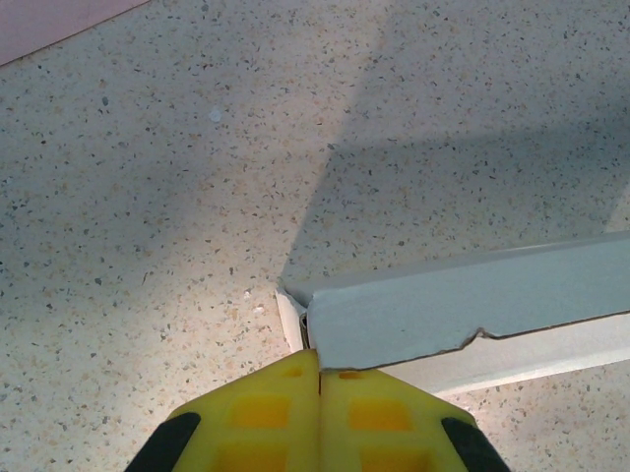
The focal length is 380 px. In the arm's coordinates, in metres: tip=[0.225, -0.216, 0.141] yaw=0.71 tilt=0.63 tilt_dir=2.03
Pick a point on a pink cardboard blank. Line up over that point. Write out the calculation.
Pink cardboard blank: at (31, 24)
Spot straight below the gripper: (281, 325)
Gap right in the image ≈ -0.147 m
Gap up in the image ≈ 0.170 m
Image right, in the arm's axes = (cos(yaw), sin(yaw)) = (cos(0.71), sin(0.71)) = (0.758, 0.652)
Image up, in the arm's axes = (-sin(yaw), cos(yaw)) = (-0.652, 0.758)
Move = gap right × image right + gap up × image up = -0.147 × (0.758, 0.652) + 0.170 × (-0.652, 0.758) = (-0.222, 0.033) m
Target = tip + move = (0.225, -0.216) + (-0.222, 0.033) = (0.003, -0.183) m
Length of the move = √((-0.222)² + 0.033²) = 0.224 m
Lined up to begin with (within 0.02 m)? 0.224 ≥ 0.02, so no
